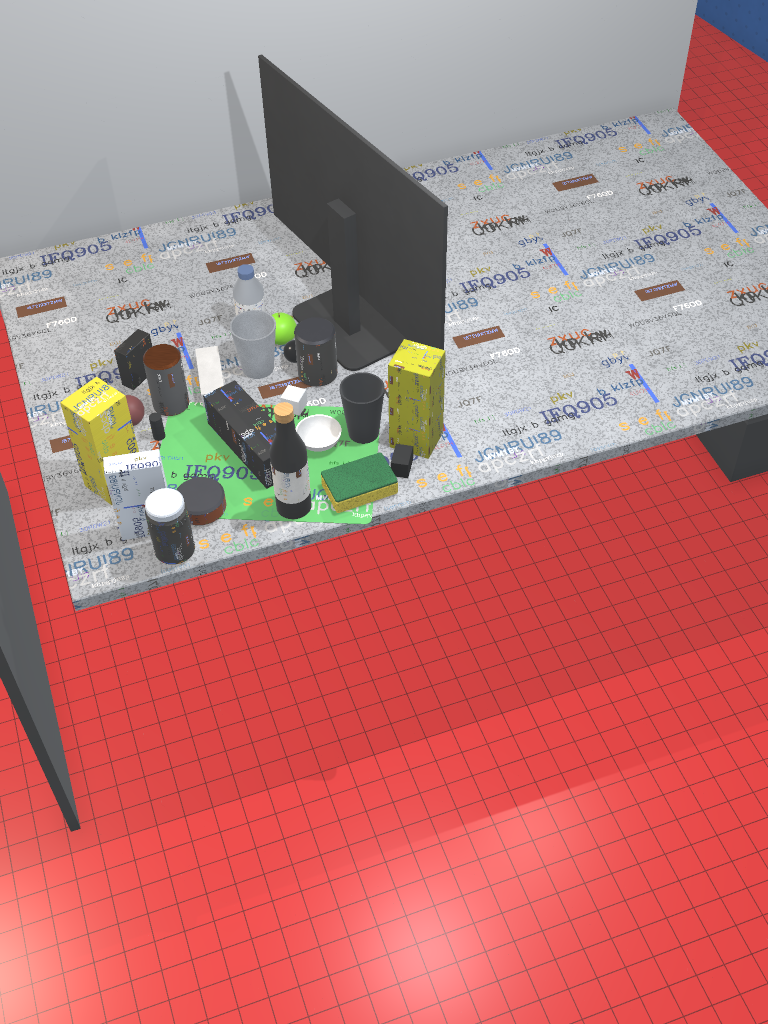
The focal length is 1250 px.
What's the z-distance of the cup at (255,342) from the camera? Answer in cm.
Answer: Approximately 224cm.
From this vantage point, how far off is the bottle at (289,466)? Answer in cm.
Answer: It's about 200cm away.
How far off is the cup at (255,342) from the can at (316,351)? Answer in cm.
Answer: Close to 11cm.
